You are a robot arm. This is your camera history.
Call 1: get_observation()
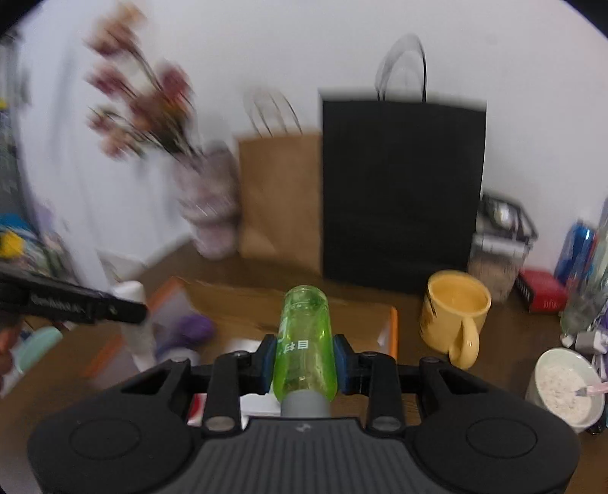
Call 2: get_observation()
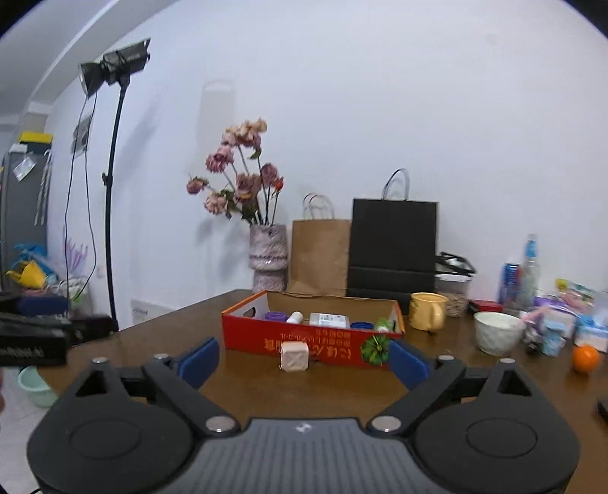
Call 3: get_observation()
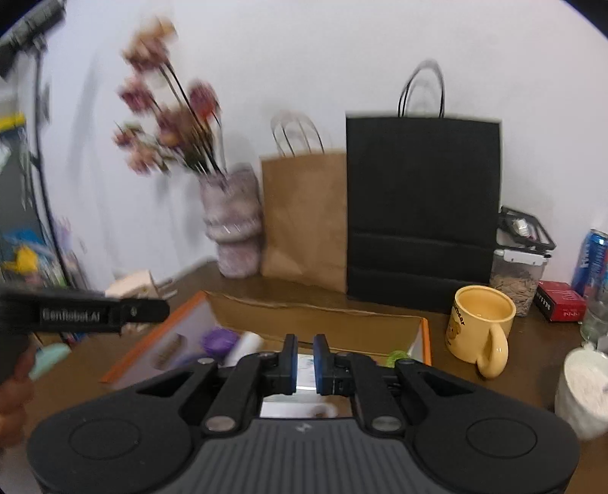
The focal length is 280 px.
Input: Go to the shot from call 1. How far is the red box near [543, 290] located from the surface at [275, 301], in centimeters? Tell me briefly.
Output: The distance is about 47.1 centimeters.
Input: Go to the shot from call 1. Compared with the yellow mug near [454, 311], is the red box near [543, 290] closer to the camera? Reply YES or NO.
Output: NO
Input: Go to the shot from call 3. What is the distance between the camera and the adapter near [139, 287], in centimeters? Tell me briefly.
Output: 18.2 centimeters from the camera.
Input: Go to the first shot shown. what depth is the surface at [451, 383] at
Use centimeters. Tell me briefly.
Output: Looks like 7.8 centimeters.
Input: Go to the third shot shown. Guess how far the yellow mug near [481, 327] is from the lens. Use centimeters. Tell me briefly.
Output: It's roughly 29.9 centimeters from the lens.
